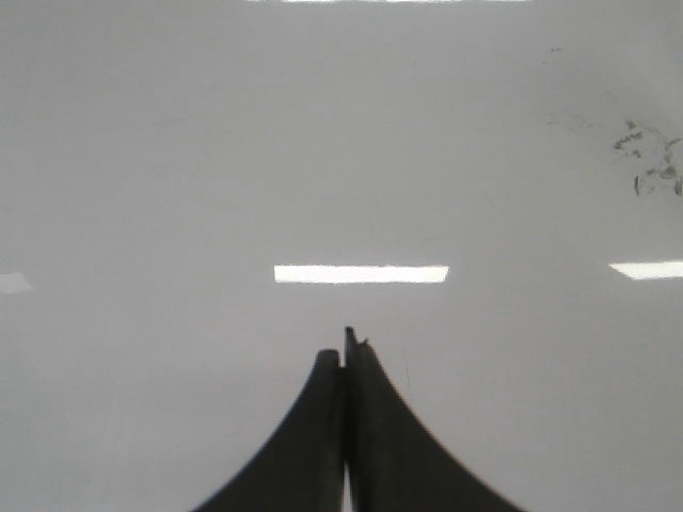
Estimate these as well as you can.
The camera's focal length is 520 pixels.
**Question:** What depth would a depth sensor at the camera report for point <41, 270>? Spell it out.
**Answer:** Thirty-six centimetres

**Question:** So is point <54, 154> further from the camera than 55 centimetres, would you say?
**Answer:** No

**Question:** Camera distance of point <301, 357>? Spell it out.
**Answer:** Thirty-six centimetres

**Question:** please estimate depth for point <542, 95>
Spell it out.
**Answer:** Thirty-nine centimetres

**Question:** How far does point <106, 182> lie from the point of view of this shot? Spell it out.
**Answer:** Thirty-seven centimetres

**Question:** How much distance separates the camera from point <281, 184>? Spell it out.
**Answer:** Thirty-seven centimetres

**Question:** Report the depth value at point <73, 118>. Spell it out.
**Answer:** Thirty-eight centimetres

